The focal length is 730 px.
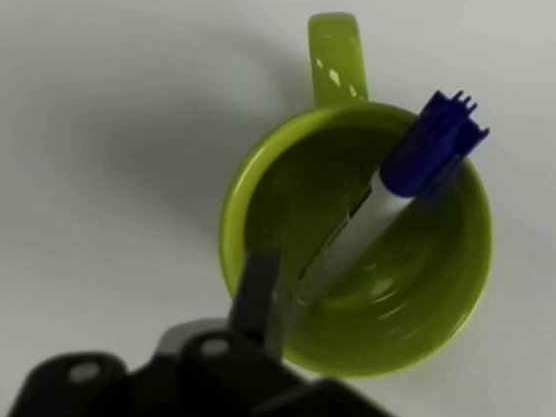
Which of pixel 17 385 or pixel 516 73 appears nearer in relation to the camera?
pixel 516 73

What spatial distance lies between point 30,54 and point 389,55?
15.3 centimetres

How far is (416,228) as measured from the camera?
0.301 m

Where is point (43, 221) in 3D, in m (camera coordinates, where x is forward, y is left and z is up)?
(0.326, 0.099, -0.005)

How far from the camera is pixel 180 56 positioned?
31.9 cm

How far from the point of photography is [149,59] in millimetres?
320

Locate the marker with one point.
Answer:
(359, 232)

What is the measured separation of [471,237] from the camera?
25.2cm

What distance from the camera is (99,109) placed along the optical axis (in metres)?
0.322

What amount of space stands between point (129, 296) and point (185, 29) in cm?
11.7

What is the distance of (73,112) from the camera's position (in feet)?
1.060

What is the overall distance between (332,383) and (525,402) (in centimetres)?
24.8

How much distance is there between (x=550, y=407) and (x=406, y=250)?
0.098m

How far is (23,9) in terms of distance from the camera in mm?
323

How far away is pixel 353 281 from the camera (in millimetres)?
302

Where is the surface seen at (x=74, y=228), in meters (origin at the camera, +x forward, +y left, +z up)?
(0.325, 0.086, -0.008)

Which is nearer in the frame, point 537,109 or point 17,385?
point 537,109
